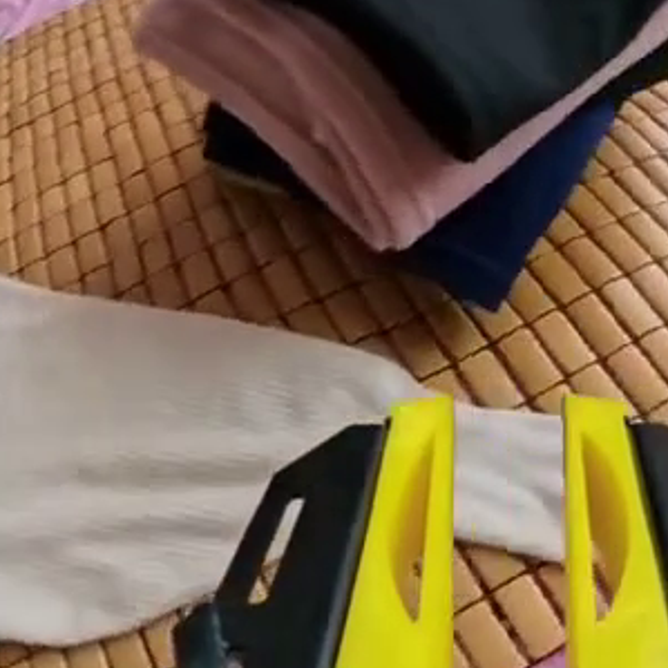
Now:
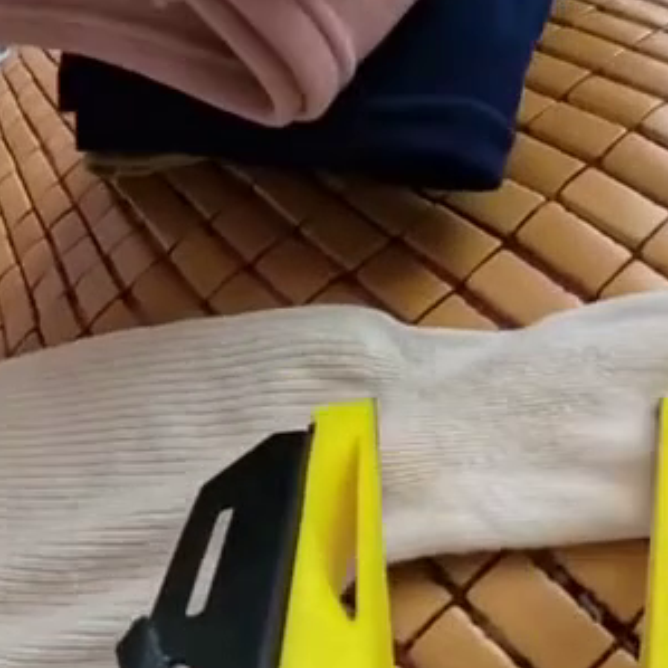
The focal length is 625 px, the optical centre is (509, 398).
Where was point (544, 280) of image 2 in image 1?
[506, 380]
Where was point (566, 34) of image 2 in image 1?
[582, 196]
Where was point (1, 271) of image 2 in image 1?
[110, 215]
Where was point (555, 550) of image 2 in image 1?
[466, 542]
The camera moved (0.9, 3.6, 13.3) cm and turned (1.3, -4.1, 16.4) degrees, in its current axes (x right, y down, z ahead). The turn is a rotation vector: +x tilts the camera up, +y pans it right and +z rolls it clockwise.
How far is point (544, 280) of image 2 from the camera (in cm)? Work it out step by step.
Match in image 1: (506, 380)
Lens distortion: small
Corrected for the turn = (506, 380) rotated by (-1.3, 4.1, -16.4) degrees = (547, 389)
Shift in y = 389 - 280 = 109 px
Pixels from centre = 389 - 398 = -9 px
Depth = (focal length * move down - pixels from centre * move ahead) / shift = (625 * 3.6 - (-9) * 13.3) / 109 = (2250 - (-119.7)) / 109 = 2369.7 / 109 = 21.7 cm
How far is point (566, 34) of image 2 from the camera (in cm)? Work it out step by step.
Match in image 1: (582, 196)
Lens distortion: too large to triangulate
Depth by eye ~ 28.1 cm
